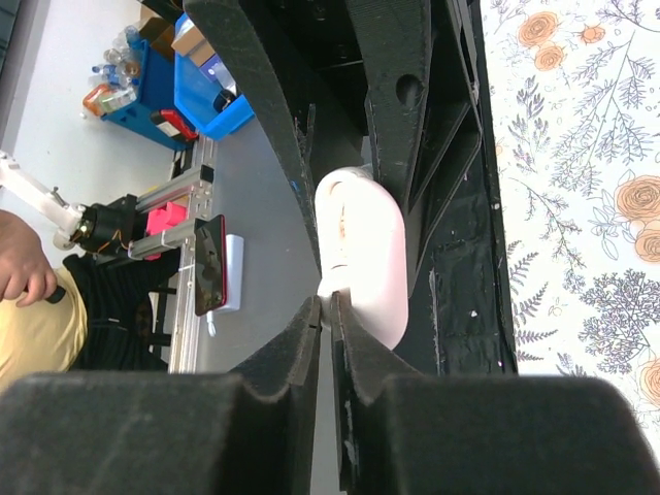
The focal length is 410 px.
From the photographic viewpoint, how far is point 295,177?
6.12 inches

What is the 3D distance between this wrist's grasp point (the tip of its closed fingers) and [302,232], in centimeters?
44.0

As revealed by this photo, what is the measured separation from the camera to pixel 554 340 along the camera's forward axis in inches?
13.83

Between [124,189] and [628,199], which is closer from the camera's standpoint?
[628,199]

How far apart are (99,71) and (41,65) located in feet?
0.85

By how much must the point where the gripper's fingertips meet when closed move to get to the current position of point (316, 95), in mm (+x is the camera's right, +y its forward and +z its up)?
(-4, 6, 79)

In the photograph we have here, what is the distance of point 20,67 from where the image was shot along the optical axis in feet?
6.33

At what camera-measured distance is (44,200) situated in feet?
2.28

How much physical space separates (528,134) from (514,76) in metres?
0.07

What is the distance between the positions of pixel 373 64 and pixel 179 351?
27.34 inches

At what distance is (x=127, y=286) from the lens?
3.408ft

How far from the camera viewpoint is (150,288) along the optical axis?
1.08 meters

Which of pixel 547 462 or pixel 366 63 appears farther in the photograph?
pixel 366 63

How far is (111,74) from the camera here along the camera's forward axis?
2.01m

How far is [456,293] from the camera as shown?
16.53 inches

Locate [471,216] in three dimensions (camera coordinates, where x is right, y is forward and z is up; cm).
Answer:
(15.0, 42.8, 3.8)

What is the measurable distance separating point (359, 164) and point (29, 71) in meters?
2.45

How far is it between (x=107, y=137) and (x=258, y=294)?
2.04 meters

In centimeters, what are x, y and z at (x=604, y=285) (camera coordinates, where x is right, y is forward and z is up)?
(23.0, 33.7, -2.8)

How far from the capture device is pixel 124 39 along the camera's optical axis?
207.0cm

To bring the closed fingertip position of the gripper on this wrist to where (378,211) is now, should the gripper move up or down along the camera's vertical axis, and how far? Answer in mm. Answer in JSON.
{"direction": "up", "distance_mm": 32}

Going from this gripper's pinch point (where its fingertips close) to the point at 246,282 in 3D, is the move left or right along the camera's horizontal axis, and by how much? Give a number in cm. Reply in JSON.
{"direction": "left", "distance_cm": 13.0}

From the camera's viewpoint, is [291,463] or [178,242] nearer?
[291,463]

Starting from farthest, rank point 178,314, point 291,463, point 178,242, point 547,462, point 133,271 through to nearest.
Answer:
point 133,271
point 178,242
point 178,314
point 291,463
point 547,462

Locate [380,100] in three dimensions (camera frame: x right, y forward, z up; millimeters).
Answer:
(15, 126, 47)

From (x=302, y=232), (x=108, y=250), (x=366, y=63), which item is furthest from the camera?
(x=108, y=250)

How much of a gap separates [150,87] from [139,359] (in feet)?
5.17
